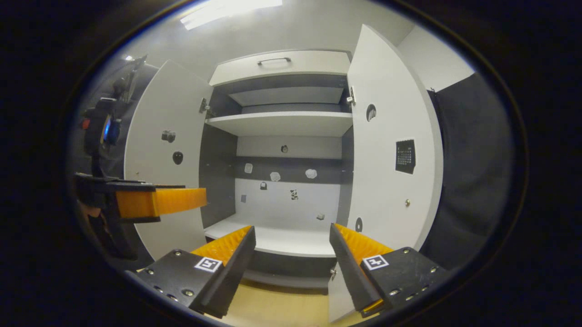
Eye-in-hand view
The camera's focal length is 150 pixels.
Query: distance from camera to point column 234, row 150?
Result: Around 0.660m.
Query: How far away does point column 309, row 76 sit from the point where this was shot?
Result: I'd estimate 0.370m.
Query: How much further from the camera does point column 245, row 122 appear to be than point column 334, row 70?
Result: Point column 245, row 122 is 0.122m farther back.
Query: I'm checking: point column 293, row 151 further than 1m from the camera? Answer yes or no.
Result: No
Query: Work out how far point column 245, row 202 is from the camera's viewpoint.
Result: Around 0.672m.
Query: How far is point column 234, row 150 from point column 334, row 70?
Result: Approximately 0.573m.
